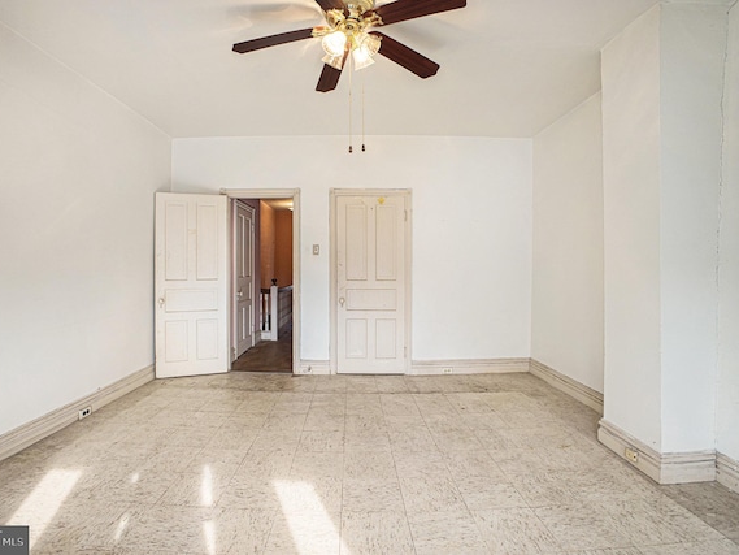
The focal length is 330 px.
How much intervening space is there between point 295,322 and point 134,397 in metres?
1.83

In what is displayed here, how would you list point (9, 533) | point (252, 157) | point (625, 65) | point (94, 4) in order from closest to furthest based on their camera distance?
point (9, 533) → point (94, 4) → point (625, 65) → point (252, 157)

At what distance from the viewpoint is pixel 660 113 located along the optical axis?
2162 millimetres

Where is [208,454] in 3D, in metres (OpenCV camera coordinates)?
(-1.16, 1.27, 2.34)

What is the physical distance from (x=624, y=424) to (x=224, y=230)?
4271 millimetres

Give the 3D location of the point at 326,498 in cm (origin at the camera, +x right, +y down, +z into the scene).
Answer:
(-25, 127, 191)

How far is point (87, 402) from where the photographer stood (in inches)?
113

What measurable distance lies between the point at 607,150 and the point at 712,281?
1.11 metres

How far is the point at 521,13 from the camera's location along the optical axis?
88.3 inches

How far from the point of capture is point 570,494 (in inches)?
79.6

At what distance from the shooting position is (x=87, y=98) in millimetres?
2875

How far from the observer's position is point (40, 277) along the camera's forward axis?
247 centimetres

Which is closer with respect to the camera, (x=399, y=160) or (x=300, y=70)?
(x=300, y=70)

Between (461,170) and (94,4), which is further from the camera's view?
(461,170)

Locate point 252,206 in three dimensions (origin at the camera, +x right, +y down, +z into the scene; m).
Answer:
(-2.00, -1.21, 5.58)

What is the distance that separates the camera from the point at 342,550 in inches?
61.5

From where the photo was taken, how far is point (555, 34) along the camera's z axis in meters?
2.46

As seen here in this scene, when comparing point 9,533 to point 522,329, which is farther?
point 522,329

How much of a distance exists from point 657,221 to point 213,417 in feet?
12.0

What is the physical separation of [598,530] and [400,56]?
291 centimetres

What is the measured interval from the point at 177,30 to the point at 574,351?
14.7 feet

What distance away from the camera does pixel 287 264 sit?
8.96m

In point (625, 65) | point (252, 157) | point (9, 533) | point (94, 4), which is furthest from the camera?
point (252, 157)
